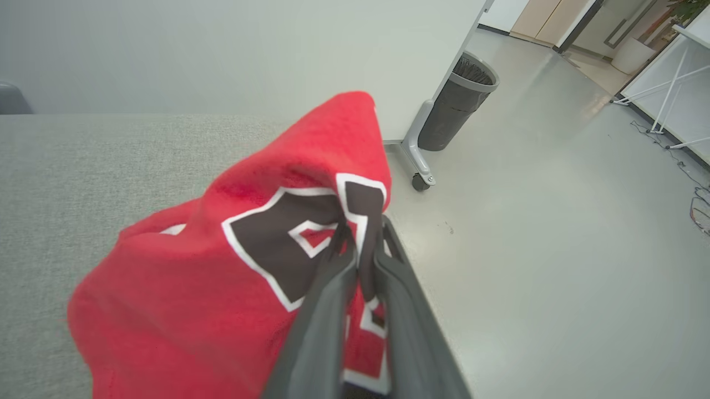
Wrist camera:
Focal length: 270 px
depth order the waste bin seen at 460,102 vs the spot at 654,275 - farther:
spot at 654,275
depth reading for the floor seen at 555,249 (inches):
39.8
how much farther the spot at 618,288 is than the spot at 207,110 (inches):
14.1
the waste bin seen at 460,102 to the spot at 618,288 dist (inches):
35.4
